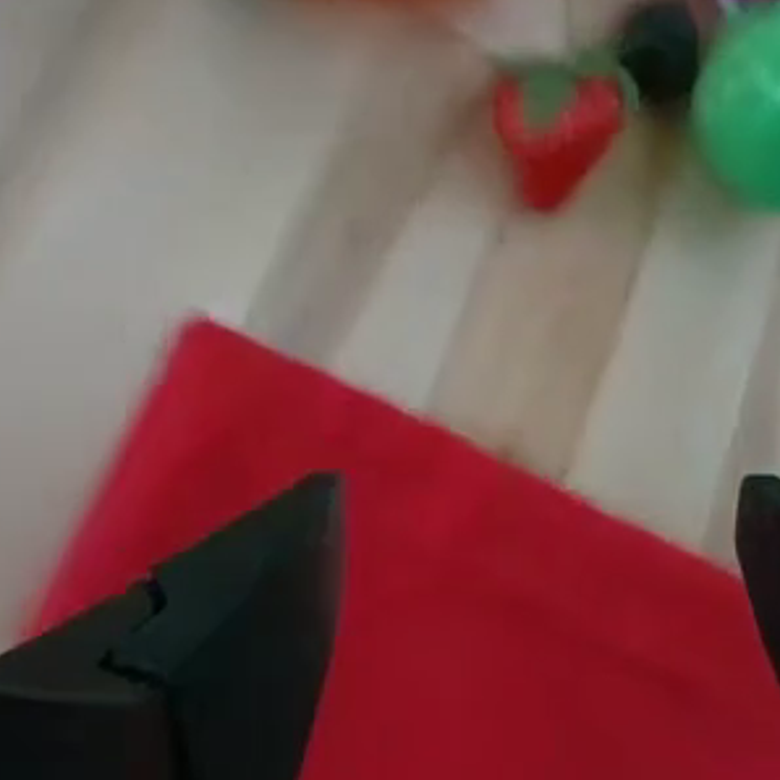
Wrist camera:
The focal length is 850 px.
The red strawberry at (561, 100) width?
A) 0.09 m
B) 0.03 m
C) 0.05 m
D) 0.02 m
B
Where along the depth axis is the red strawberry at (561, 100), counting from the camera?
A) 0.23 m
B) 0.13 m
A
